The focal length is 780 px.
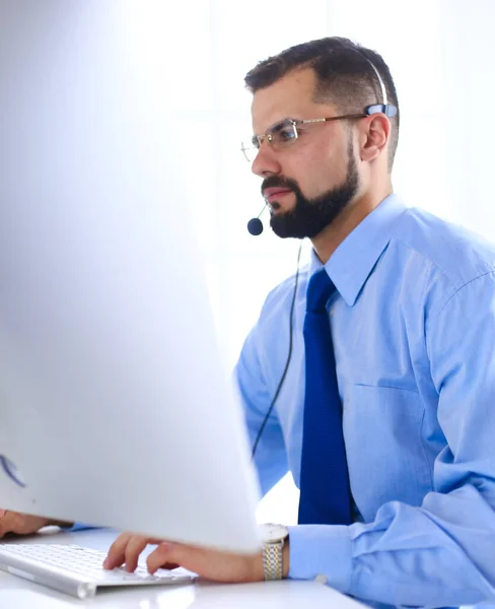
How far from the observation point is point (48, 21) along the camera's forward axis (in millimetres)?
469

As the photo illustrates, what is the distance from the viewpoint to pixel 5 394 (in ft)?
2.14

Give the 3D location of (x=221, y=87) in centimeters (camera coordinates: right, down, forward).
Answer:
(-9, -72, 262)

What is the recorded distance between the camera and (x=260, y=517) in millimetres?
2539

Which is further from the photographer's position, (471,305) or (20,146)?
(471,305)

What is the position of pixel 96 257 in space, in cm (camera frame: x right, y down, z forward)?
(-10, -3, 51)

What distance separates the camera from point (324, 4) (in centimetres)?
262

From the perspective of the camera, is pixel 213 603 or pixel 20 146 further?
pixel 213 603

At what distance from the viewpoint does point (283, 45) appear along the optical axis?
2604 millimetres

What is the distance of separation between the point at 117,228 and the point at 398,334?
2.76 feet

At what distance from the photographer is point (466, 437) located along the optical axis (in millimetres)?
1045

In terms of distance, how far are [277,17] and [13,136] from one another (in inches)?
91.1

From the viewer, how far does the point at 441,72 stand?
261 centimetres

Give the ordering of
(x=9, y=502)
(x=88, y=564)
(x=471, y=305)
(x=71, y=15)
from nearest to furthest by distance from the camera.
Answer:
(x=71, y=15) → (x=9, y=502) → (x=88, y=564) → (x=471, y=305)

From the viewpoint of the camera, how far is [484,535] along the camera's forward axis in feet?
3.10

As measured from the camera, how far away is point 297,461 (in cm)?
145

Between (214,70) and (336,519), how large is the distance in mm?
1793

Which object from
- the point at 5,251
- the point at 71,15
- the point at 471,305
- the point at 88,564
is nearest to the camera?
the point at 71,15

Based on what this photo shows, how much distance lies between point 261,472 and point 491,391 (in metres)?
0.67

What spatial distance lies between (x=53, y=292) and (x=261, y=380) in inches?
43.3

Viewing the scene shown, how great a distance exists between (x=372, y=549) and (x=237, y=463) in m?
0.50

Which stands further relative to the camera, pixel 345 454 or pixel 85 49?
pixel 345 454

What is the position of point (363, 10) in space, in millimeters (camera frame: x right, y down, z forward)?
(386, -976, 2602)
